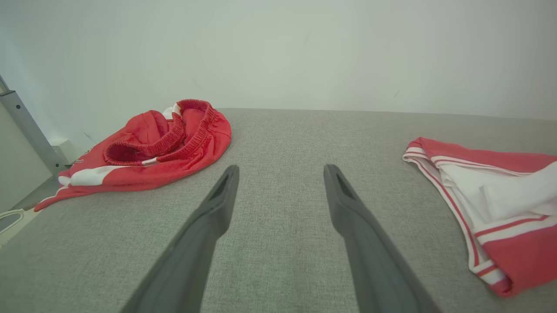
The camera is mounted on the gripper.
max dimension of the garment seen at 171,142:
0.25 m
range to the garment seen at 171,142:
0.30 m
